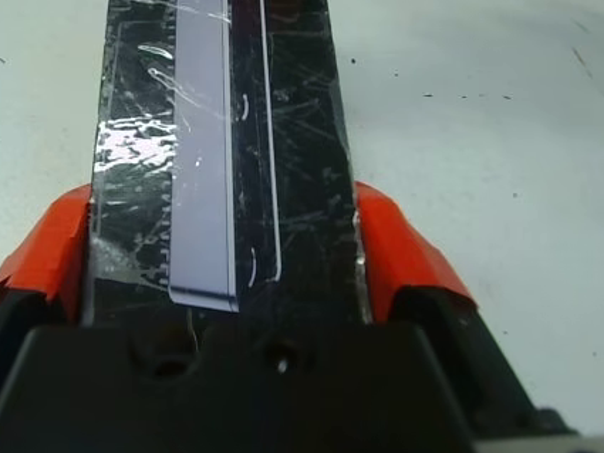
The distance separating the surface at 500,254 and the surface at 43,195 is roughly 0.124 m.
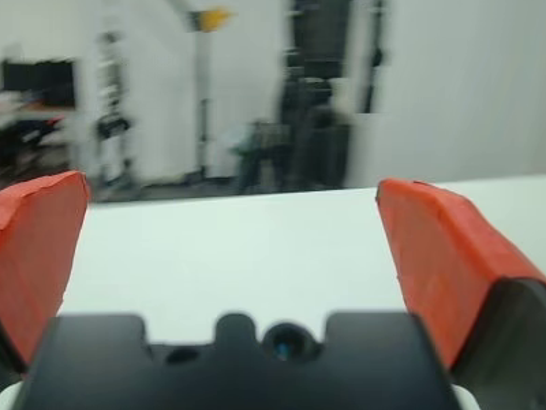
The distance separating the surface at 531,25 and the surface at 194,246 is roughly 3.188 m.
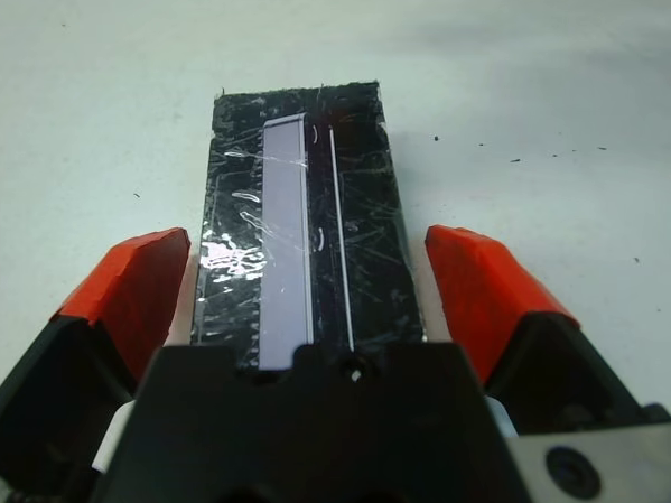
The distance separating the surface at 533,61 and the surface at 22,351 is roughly 0.233 m.
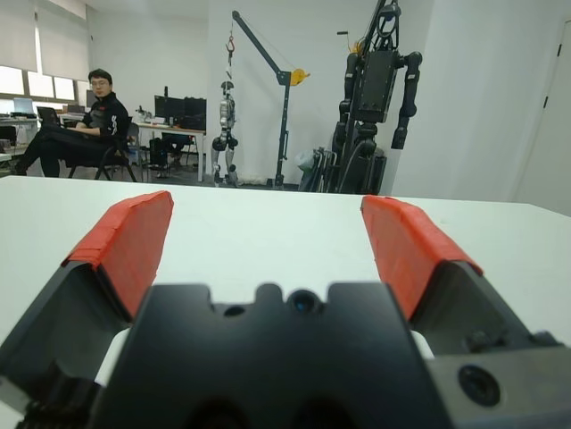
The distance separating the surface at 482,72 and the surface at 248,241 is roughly 3.025 m.
